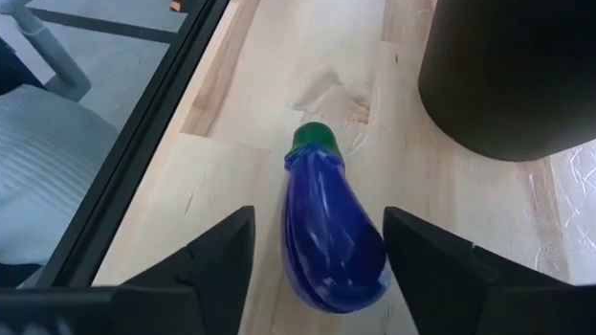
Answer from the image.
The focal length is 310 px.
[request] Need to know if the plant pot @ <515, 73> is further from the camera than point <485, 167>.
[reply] No
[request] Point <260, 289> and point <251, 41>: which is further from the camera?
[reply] Point <251, 41>
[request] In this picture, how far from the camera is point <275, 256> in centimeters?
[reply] 12.7 cm
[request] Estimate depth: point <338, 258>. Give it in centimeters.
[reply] 9.5 cm
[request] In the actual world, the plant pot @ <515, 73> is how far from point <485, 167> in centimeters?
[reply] 5.7 cm
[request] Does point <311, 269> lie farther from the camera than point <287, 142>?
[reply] No
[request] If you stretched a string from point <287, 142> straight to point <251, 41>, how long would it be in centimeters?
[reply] 7.1 cm
